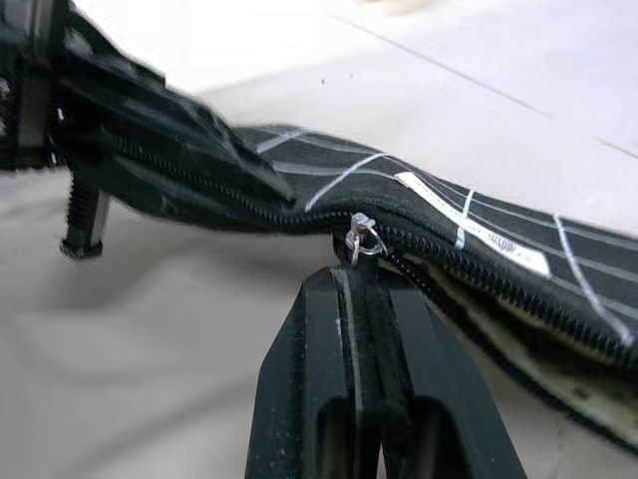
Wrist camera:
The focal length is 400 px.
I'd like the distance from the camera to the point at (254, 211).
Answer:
Roughly 10.4 centimetres.
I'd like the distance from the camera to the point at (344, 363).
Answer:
Roughly 6.2 centimetres.
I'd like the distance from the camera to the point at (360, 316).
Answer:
Roughly 7.1 centimetres.
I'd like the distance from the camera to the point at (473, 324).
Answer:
Roughly 10.0 centimetres.
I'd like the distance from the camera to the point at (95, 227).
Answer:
Roughly 15.2 centimetres.
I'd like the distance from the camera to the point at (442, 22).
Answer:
Roughly 36.9 centimetres.
